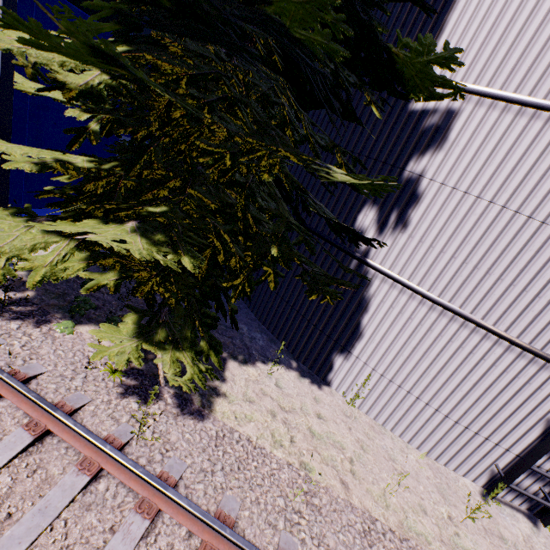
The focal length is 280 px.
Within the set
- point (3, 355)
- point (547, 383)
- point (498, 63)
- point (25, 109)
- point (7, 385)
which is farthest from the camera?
point (25, 109)

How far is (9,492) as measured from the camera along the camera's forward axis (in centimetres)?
262

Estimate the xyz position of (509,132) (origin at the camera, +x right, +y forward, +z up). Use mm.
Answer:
(3469, 4074, 2107)

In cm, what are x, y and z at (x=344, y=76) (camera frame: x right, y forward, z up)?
(116, 460, 333)

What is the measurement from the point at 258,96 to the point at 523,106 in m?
3.91

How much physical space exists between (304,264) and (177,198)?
2.70 meters

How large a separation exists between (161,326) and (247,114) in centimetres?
371

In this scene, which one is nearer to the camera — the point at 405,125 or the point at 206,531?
the point at 206,531

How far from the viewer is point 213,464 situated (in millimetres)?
3576

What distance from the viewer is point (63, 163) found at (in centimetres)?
452

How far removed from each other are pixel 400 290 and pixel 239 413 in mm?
3596

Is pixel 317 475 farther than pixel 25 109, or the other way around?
pixel 25 109

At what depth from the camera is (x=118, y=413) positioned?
3629mm

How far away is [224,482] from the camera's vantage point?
3424 millimetres

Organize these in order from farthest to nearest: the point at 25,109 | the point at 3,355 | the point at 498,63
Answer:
1. the point at 25,109
2. the point at 498,63
3. the point at 3,355

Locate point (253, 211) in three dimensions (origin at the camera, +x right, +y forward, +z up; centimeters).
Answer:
(-47, 594, 136)

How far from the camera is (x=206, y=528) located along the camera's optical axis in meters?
2.83

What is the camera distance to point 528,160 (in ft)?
13.1

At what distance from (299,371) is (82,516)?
166 inches

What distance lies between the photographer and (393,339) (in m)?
5.27

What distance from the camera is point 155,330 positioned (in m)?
4.18

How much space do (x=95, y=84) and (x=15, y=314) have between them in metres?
3.72
